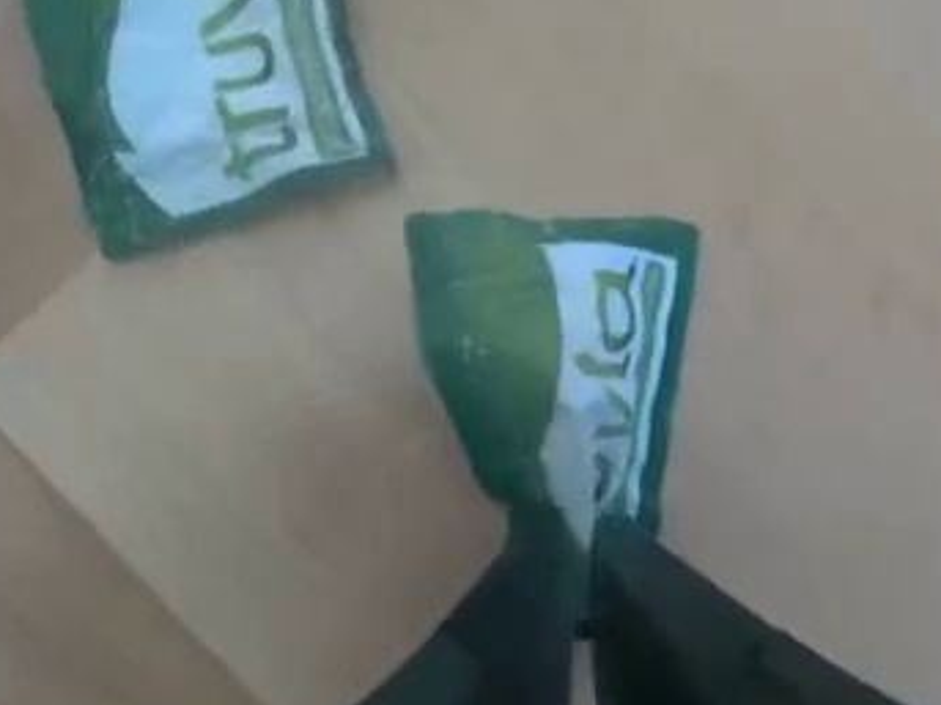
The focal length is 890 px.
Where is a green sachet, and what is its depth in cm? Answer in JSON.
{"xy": [212, 108], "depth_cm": 9.2}
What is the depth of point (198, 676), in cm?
9.9
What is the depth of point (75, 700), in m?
0.10
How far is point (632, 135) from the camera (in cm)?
10.3
